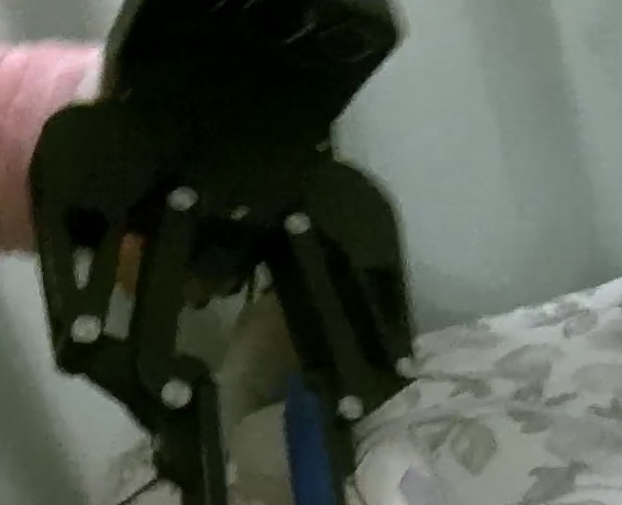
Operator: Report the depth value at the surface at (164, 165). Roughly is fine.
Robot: 22 centimeters
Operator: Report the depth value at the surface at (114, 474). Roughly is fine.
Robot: 46 centimeters
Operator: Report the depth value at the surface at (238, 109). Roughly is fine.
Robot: 24 centimeters
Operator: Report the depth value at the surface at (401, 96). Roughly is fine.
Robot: 59 centimeters
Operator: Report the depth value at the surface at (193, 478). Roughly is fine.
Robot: 17 centimeters
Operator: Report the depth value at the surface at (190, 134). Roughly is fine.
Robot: 23 centimeters
